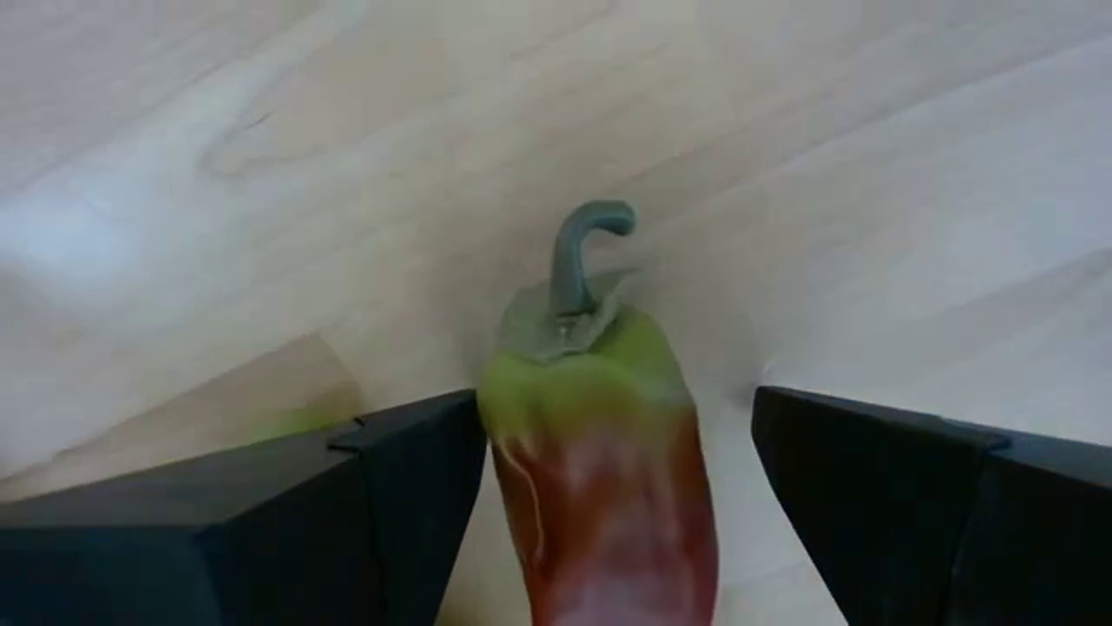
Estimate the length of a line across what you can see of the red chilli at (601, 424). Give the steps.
True size ~ 3.1 cm
Endpoints: (493, 452), (693, 402)
Size in pixels = sqrt((693 - 493)**2 + (452 - 402)**2) = 206 px
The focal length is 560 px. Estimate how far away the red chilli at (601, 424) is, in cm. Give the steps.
Distance = focal length * true size / size in pixels = 560 * 3.1 / 206 = 8.4 cm
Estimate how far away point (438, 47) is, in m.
0.091
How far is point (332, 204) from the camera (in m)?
0.102
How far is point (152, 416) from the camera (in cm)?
12.2
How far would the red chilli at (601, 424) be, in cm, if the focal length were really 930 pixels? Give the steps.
Distance = focal length * true size / size in pixels = 930 * 3.1 / 206 = 14.0 cm
